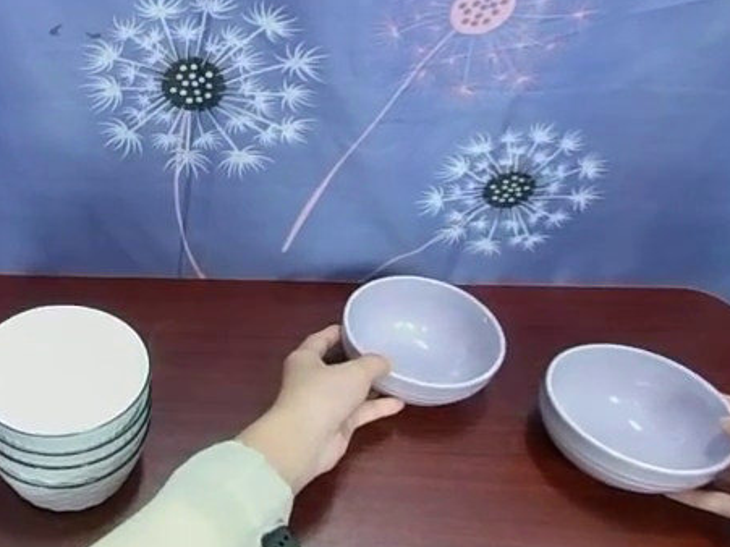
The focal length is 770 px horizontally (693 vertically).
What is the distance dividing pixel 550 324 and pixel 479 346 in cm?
15.5

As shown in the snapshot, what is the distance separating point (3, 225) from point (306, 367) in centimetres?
30.3

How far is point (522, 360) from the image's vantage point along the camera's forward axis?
71.2cm

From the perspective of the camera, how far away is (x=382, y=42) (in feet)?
1.794

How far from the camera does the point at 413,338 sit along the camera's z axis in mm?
632

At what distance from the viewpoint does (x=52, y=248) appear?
0.655 metres

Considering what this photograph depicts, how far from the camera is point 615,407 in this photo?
0.630 meters

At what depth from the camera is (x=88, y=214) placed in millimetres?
631

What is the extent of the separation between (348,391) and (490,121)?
259mm

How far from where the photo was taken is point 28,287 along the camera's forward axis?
67.7cm

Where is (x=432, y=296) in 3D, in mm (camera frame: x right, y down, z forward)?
(47, 18, 635)

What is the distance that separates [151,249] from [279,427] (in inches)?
10.73

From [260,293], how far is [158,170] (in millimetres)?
183

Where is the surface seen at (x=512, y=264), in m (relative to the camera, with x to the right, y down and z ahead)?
(0.123, -0.011, 0.754)

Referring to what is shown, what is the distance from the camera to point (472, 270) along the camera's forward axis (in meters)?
0.750

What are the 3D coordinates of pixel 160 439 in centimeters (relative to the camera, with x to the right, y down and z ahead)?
(-14.7, 13.7, 56.4)

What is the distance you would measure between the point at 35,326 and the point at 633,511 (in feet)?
1.371

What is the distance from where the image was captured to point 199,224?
657mm
